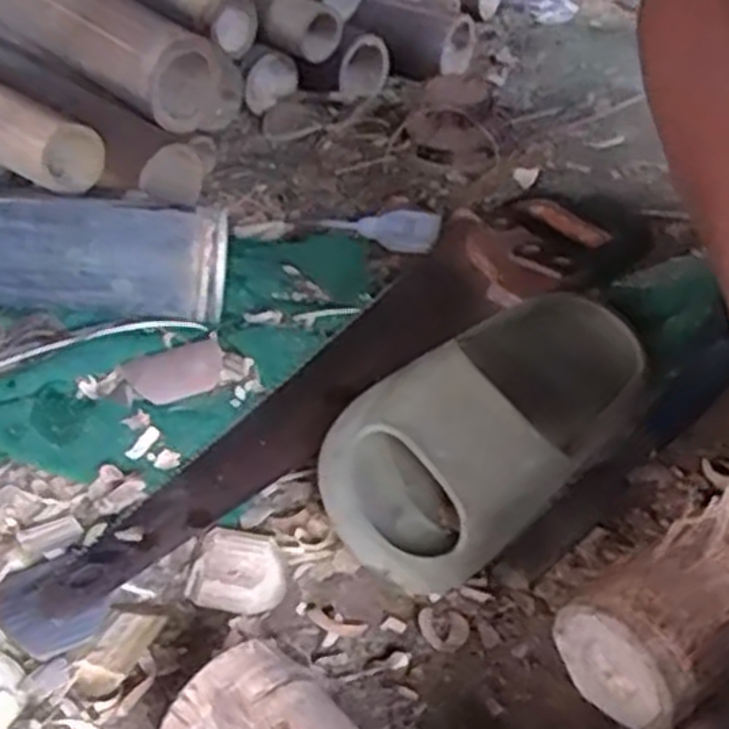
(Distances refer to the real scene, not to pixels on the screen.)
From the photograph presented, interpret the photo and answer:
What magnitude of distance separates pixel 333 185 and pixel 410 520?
1.323 feet

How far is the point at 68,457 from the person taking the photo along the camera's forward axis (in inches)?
20.52

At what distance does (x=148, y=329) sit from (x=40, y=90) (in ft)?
1.009

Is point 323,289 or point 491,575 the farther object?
point 323,289

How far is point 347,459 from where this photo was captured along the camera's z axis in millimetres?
489

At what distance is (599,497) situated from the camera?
54.7 cm

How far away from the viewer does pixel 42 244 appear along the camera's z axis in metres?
0.588

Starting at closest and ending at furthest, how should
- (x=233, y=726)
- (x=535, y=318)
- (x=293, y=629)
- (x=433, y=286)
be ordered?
(x=233, y=726) < (x=293, y=629) < (x=535, y=318) < (x=433, y=286)

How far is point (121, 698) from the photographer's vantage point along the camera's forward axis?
42.5 cm

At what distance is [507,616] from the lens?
479mm

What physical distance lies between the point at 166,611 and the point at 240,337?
0.697 feet

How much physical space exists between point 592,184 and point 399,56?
0.915ft

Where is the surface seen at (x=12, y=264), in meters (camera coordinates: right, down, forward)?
(-0.223, -0.064, 0.588)

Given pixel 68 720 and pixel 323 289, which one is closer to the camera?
pixel 68 720

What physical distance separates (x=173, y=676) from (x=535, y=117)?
65.1 centimetres

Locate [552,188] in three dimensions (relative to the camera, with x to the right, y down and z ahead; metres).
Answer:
(0.153, -0.143, 0.805)

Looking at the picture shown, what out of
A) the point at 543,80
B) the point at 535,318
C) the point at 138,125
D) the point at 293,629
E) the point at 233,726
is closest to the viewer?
the point at 233,726

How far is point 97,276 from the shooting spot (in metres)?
0.593

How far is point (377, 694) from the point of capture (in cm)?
43.6

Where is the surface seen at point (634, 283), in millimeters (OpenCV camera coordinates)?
(187, -55, 688)

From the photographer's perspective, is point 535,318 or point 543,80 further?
point 543,80

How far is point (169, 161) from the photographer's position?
725 mm

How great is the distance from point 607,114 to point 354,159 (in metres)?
0.248
